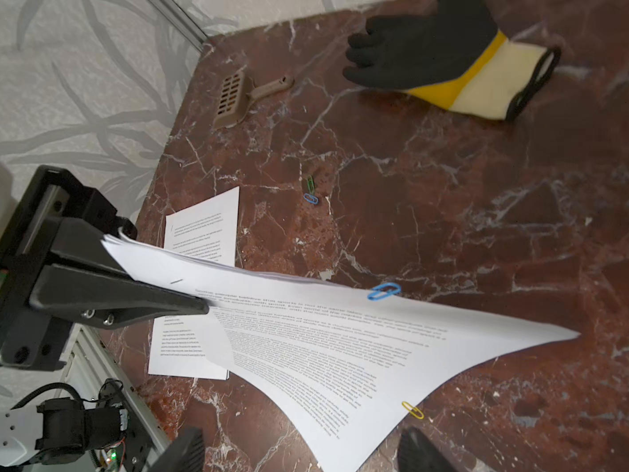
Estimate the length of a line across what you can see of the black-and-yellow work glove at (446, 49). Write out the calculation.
True size: about 23.4 cm
Endpoints: (365, 27), (548, 78)
Size in the image = sqrt((548 - 365)^2 + (78 - 27)^2) = 190 px
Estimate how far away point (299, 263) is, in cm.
41.7
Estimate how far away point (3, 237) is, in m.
0.151
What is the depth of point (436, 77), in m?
0.331
